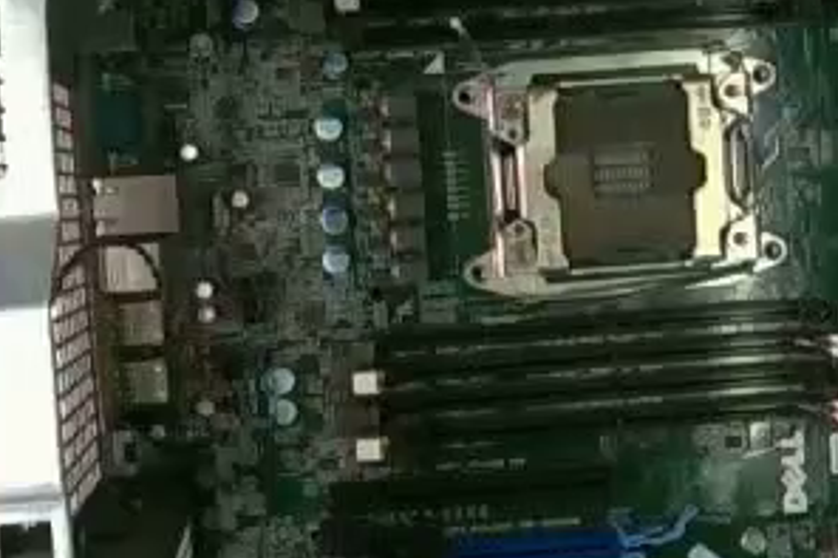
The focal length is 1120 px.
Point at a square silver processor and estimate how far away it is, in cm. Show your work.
Location: (621, 168)
Edge pixels: (487, 182), (753, 164)
Size in pixels = √((753 − 487)² + (182 − 164)²) = 267 px
True size ≈ 8.5 cm
Depth = focal length × true size ÷ size in pixels = 1120 × 8.5 ÷ 267 = 35.7 cm
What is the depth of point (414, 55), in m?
0.35
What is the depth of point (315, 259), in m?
0.35
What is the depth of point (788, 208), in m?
0.36
